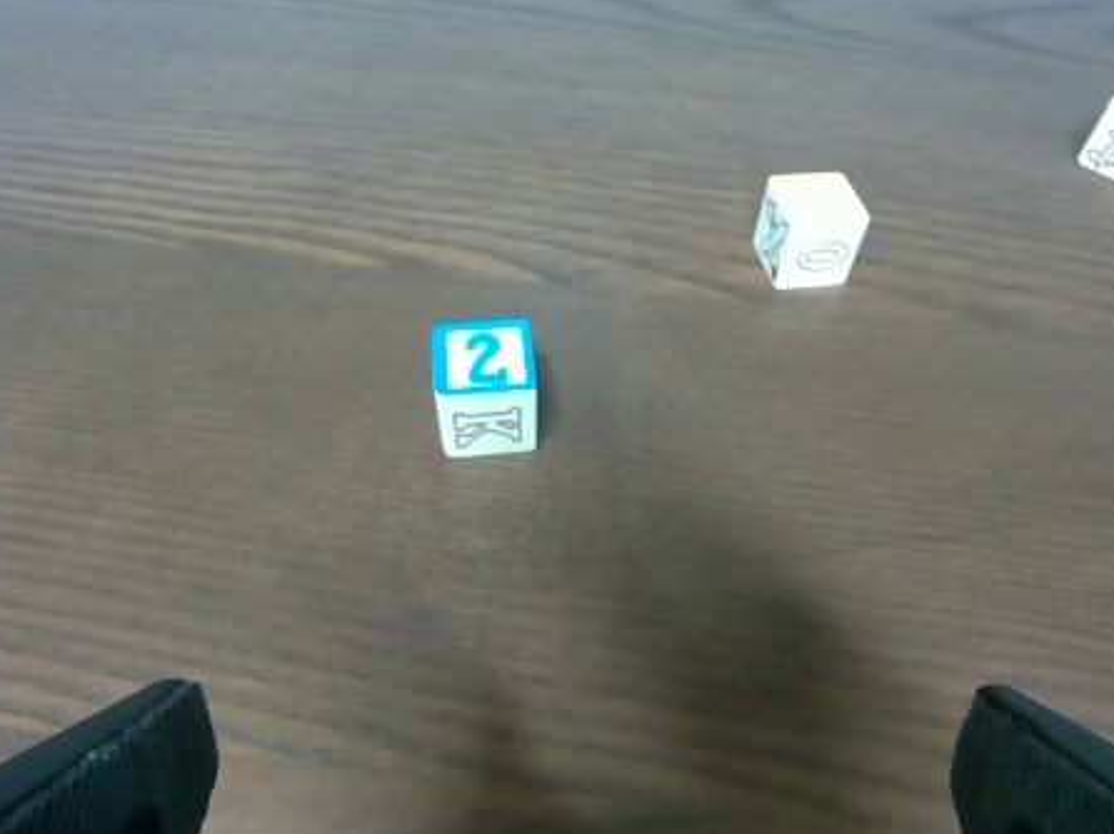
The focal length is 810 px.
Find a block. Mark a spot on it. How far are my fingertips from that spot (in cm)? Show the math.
Where the fingertips would meet: pixel (571, 728), depth ~ 9.5 cm
Block: pixel (485, 373), depth ~ 23.6 cm
Ahead = object depth - fingertip depth = 23.6 - 9.5 = 14.1 cm
Right of the fingertips ~ -2.6 cm
Down from the fingertips ~ -5.3 cm
Straight-line distance = sqrt(ahead**2 + right**2 + down**2) = sqrt(14.1**2 + (-2.6)**2 + (-5.3)**2) = 15.3 cm
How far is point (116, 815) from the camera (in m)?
0.077
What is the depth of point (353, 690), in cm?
21.0
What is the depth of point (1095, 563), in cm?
24.1
